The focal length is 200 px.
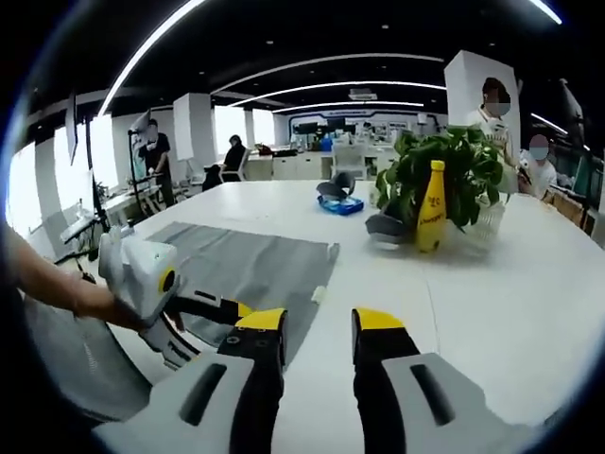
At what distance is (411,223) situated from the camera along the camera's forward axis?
16.16 inches

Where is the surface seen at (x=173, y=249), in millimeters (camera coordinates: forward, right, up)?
(154, -132, -27)

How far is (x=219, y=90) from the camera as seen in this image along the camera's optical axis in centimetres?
374.2

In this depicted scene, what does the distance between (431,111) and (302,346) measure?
6488 millimetres

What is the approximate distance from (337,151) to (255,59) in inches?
97.77

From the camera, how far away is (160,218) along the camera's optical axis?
0.780m

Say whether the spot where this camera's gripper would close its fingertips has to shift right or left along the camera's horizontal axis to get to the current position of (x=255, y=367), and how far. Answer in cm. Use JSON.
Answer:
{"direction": "left", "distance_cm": 3.1}

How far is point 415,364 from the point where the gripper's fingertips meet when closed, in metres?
0.081

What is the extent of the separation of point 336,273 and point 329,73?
4.890 meters

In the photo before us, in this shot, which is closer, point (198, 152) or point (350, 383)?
point (350, 383)

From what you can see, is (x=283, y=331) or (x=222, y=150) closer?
(x=283, y=331)

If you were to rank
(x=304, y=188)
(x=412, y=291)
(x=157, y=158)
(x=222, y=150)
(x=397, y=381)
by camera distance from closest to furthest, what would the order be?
(x=397, y=381)
(x=412, y=291)
(x=304, y=188)
(x=157, y=158)
(x=222, y=150)

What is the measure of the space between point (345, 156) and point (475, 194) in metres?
2.547

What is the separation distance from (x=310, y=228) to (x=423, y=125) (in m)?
5.879

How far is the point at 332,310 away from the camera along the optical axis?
29.4 centimetres

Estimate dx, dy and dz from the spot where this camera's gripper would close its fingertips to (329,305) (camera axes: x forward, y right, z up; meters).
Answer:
(0.180, 0.015, -0.083)

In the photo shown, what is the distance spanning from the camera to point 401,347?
64mm

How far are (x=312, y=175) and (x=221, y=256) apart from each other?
2523 mm

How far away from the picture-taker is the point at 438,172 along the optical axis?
0.341 m

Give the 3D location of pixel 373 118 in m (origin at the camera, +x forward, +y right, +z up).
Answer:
(5.073, 1.754, 2.946)

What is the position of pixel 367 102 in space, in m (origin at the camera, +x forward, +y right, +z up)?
(4.913, 1.559, 3.405)

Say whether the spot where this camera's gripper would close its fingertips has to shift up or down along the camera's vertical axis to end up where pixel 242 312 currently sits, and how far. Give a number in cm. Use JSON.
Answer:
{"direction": "down", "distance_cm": 5.8}

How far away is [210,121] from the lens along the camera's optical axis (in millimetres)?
3962

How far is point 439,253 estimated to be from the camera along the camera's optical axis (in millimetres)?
398

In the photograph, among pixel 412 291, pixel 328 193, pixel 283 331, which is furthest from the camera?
pixel 328 193

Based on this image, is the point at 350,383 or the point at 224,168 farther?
the point at 224,168

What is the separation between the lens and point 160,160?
6.882ft
